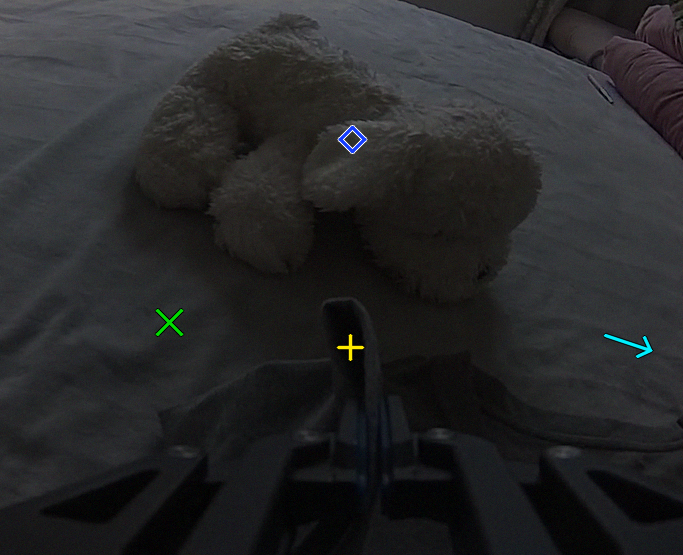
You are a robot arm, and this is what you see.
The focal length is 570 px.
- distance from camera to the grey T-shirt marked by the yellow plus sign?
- Approximately 184mm.
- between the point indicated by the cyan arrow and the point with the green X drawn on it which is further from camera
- The point indicated by the cyan arrow.
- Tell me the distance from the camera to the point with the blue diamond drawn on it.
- Approximately 335mm.
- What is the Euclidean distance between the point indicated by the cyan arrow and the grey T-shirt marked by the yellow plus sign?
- Approximately 317mm.
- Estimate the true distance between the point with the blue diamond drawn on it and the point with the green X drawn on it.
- Approximately 150mm.
